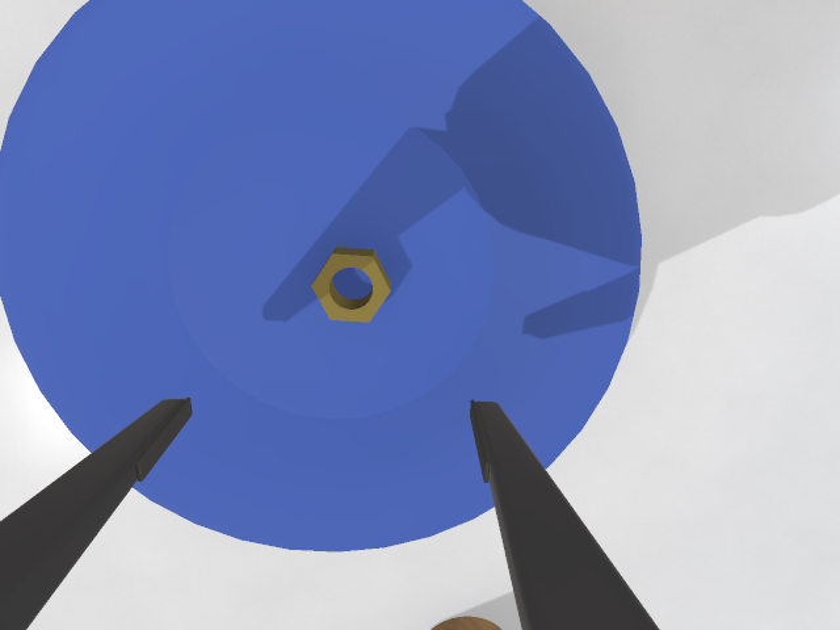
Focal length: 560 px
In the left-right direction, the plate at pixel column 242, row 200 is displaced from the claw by 2.7 centimeters left.
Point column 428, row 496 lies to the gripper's right.
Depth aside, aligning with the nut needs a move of 0.2 centimeters right and 1.9 centimeters up.
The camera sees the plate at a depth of 15.9 centimeters.
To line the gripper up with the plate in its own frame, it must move 4.8 centimeters up.
